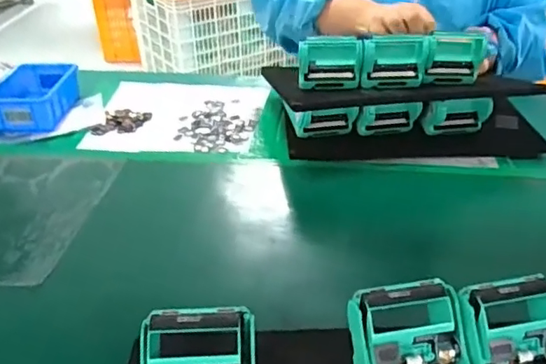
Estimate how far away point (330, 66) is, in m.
0.656
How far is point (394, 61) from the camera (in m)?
0.655
